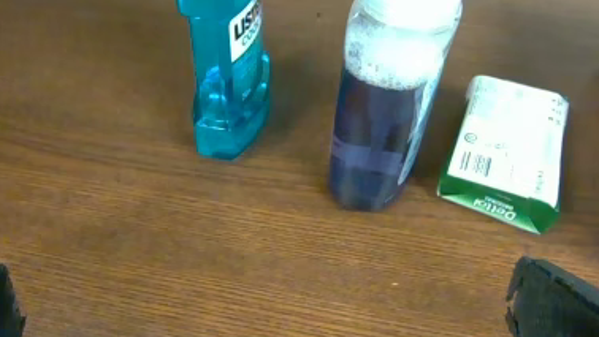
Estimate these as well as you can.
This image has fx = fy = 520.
The foam pump bottle at (398, 60) left of gripper?
(1) No
(2) Yes

1

Is the blue mouthwash bottle at (224, 29) to the right or left of the gripper in the image?
(1) right
(2) left

2

Which way must the blue mouthwash bottle at (224, 29) move to reach the green-and-white carton at (507, 144), left or right?
(1) right
(2) left

1

Image question: is the foam pump bottle at (398, 60) up or down from the green-and-white carton at (507, 144)?
(1) down
(2) up

2

